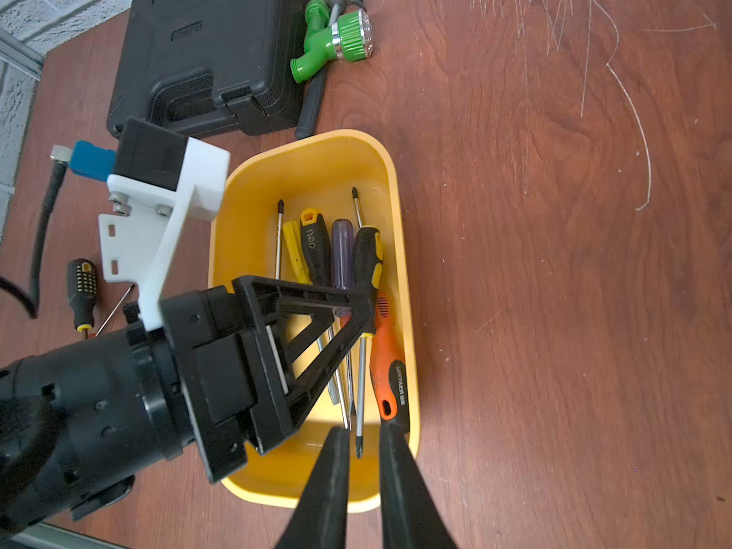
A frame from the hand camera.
Can you see whether the stubby black screwdriver at 80,289 or the spot at pixel 532,361 is farther from the camera?
A: the spot at pixel 532,361
B: the stubby black screwdriver at 80,289
B
The spot at pixel 478,185 is less than 500 mm from camera, true?
A: Yes
B: No
A
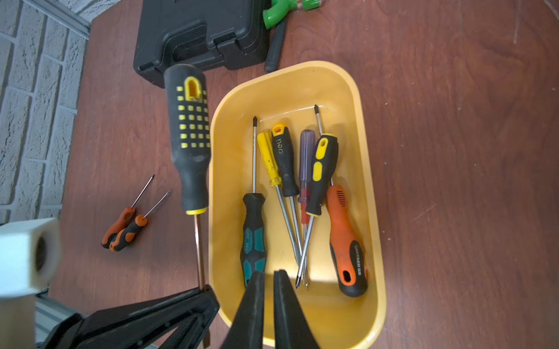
Can you see whether the reddish-brown worktop at 453,181 or the yellow storage box at 364,157 is farther from the camera?
A: the reddish-brown worktop
B: the yellow storage box
A
The spot at pixel 117,133 is less than 300 mm from camera, true?
A: No
B: Yes
A
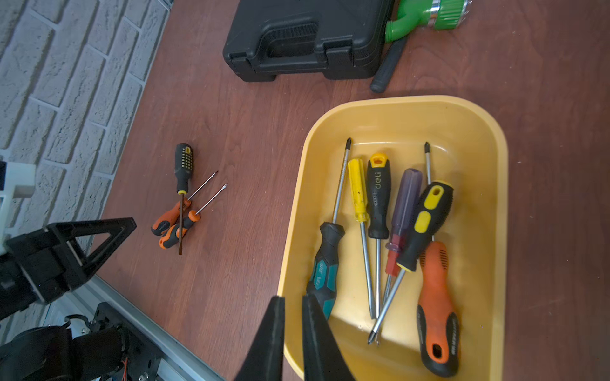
Can you see whether the spot at pixel 89,30 or the storage box at 395,109 is farther from the camera?
A: the storage box at 395,109
B: the spot at pixel 89,30
B
The spot at pixel 325,273 is less than 160 mm from camera, true?
A: No
B: Yes
A
